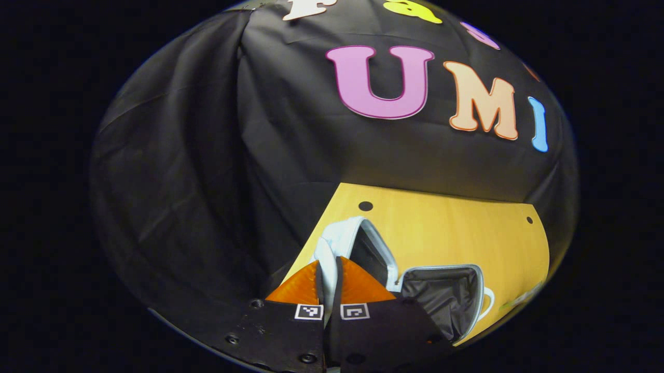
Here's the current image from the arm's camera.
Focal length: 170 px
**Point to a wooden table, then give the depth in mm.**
<446, 227>, 457 millimeters

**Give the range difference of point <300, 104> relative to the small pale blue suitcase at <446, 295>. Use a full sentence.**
Point <300, 104> is more remote from the camera than the small pale blue suitcase at <446, 295> by 272 millimeters.

